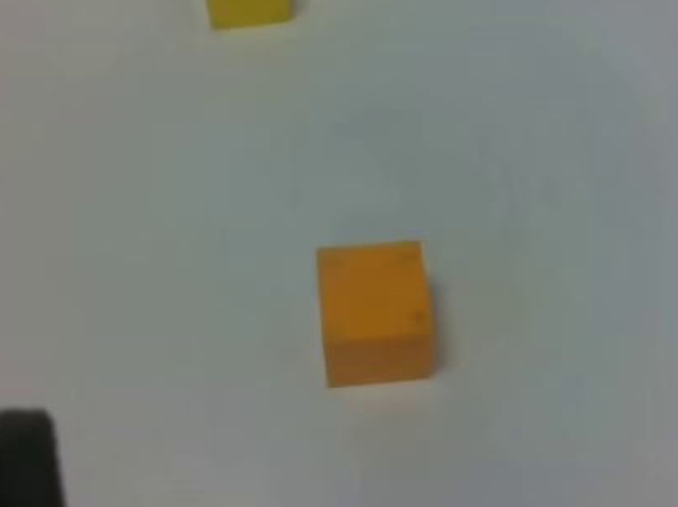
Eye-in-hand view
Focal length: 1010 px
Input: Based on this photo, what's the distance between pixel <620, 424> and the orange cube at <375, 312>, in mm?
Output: Close to 101mm.
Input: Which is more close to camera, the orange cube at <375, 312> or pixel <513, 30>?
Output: The orange cube at <375, 312>, by the look of it.
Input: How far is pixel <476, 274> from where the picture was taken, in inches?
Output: 16.2in.
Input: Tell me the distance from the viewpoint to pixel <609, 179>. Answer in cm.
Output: About 43.9cm.
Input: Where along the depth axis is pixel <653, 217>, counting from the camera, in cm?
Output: It's about 42.7cm away.
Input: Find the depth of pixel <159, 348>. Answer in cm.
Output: 39.3cm, roughly.
